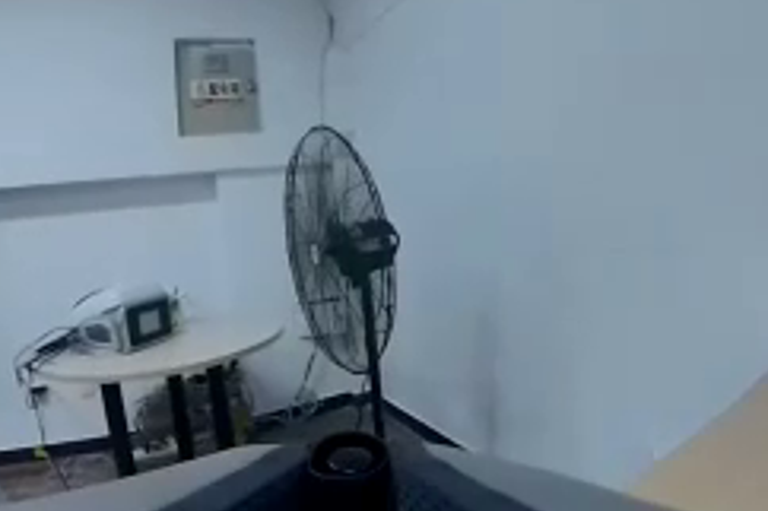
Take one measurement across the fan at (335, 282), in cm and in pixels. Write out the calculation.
True span ≈ 32.6 cm
Edges: (296, 282), (395, 282)
Span in pixels = 395 − 296 = 99 px
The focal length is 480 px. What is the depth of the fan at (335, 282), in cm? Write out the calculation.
Distance = focal length × true span ÷ span in pixels = 480 × 32.6 ÷ 99 = 158.1 cm
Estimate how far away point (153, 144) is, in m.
2.370
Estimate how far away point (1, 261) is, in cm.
204.1
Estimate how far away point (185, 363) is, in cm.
140.1
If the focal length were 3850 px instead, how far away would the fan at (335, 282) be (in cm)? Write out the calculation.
Distance = focal length × true span ÷ span in pixels = 3850 × 32.6 ÷ 99 = 1267.8 cm
